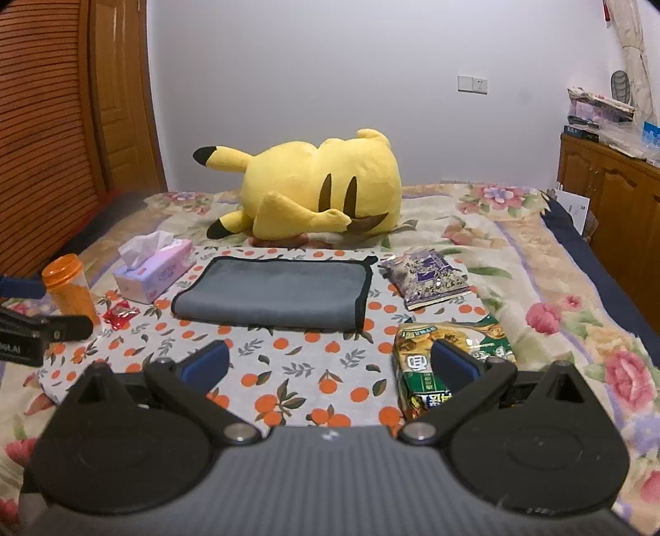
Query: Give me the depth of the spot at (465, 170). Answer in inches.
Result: The depth of the spot at (465, 170) is 61.3 in.
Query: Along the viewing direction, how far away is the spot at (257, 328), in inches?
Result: In this image, the depth of the spot at (257, 328) is roughly 16.4 in.
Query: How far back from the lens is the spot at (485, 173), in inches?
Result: Relative to the camera, the spot at (485, 173) sits at a depth of 60.4 in.
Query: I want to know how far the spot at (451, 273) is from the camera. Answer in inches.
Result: The camera is separated from the spot at (451, 273) by 18.5 in.
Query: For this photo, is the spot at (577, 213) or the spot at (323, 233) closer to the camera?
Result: The nearer to the camera, of the spot at (577, 213) and the spot at (323, 233), is the spot at (323, 233).
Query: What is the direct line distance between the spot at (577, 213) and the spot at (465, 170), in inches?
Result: Going straight from the spot at (577, 213) to the spot at (465, 170) covers 27.2 in.
